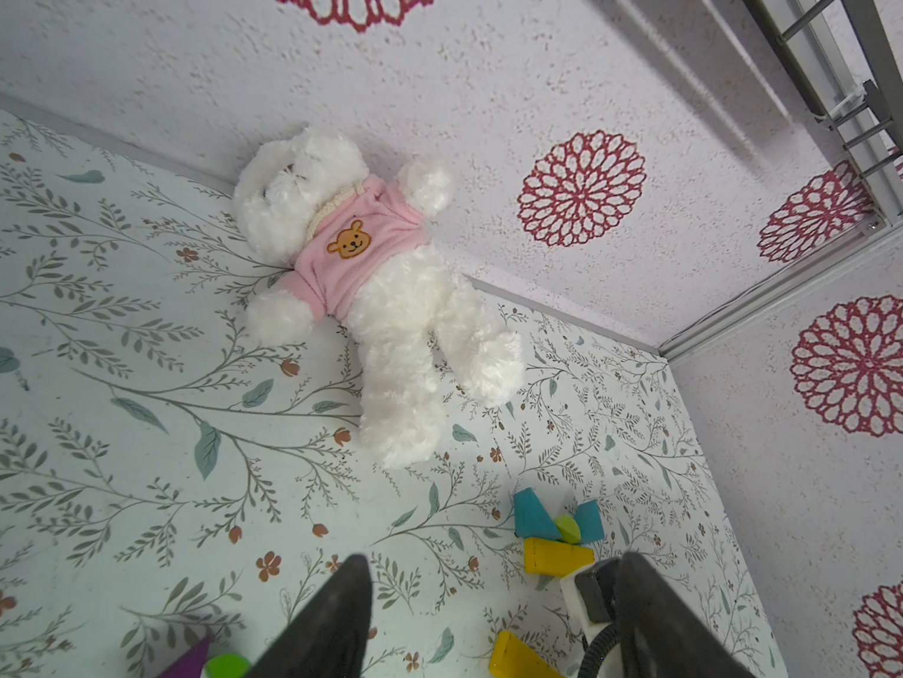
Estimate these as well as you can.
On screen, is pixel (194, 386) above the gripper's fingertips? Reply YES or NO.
YES.
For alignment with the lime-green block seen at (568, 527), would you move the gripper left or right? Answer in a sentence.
With the gripper as reference, the lime-green block seen at (568, 527) sits to the right.
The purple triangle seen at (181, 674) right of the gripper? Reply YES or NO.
NO
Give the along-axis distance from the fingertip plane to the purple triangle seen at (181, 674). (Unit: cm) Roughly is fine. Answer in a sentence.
Ignoring sideways offset, the purple triangle seen at (181, 674) is ahead of the fingertips along the approach axis by 5 centimetres.
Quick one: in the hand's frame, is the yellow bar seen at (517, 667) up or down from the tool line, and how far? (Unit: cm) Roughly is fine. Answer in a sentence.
For the arm to point straight at the yellow bar seen at (517, 667), its up/down shift in the gripper's frame is 28 centimetres down.
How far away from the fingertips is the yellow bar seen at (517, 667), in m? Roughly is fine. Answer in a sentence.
Right now, the yellow bar seen at (517, 667) is 0.30 metres from the gripper tips.
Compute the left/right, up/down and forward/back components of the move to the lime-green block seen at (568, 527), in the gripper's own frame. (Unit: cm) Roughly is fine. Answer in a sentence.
The TCP reaches the lime-green block seen at (568, 527) after a tool-frame translation of 7 centimetres to the right, 26 centimetres down and 23 centimetres forward.
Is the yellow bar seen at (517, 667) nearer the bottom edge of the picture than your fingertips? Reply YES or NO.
YES.
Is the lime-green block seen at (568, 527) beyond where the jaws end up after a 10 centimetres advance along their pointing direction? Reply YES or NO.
YES
